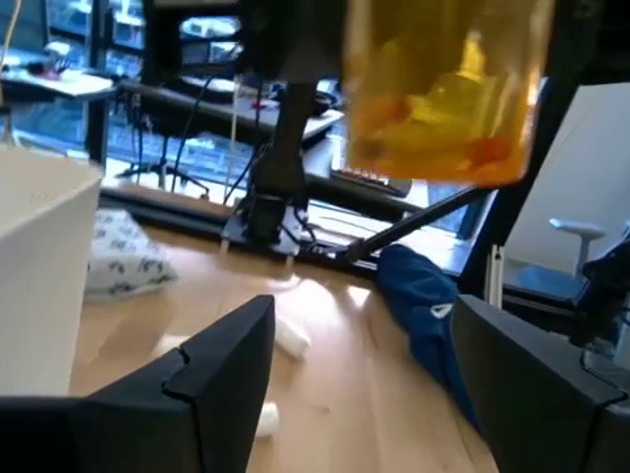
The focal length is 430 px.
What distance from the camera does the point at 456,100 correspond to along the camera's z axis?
8.6 cm

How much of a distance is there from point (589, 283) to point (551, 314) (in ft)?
0.310

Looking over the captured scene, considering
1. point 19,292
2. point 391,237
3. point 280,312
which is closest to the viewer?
point 19,292

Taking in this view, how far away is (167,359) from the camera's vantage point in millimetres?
70

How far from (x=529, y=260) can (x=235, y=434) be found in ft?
11.538

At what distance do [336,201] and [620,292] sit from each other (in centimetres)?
57.5

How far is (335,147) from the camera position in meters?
1.276

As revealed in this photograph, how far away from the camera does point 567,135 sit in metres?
2.818

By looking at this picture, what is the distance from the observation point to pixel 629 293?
2.380 ft

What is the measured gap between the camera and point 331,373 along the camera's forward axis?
48.4cm

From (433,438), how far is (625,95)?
10.318 feet

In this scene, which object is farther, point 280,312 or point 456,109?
point 280,312

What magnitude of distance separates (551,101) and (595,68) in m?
0.520

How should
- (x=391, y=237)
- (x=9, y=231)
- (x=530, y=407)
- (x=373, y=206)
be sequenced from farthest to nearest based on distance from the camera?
(x=373, y=206) > (x=391, y=237) > (x=9, y=231) > (x=530, y=407)

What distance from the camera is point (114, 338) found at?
0.447 metres

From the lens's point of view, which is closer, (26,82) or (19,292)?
(19,292)

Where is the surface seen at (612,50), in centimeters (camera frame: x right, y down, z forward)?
(10.6, -6.6, 15.1)

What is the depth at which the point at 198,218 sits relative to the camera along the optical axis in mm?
737

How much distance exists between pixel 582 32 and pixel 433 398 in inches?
17.15

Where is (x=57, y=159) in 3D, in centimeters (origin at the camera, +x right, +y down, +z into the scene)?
(-15.8, -4.7, 25.7)

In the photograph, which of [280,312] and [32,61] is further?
[32,61]

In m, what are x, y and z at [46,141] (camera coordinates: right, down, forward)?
(-1.977, -0.700, 3.097)

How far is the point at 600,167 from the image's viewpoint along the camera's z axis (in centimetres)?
288.1
